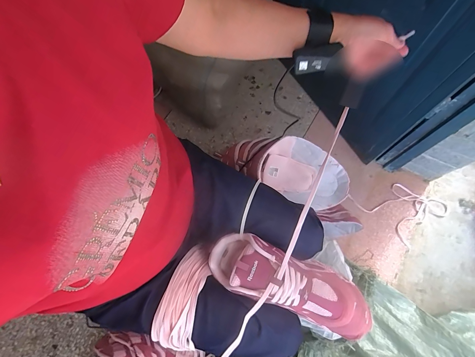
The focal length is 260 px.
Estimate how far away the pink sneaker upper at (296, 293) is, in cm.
46.5
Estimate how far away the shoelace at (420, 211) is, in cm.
94.7
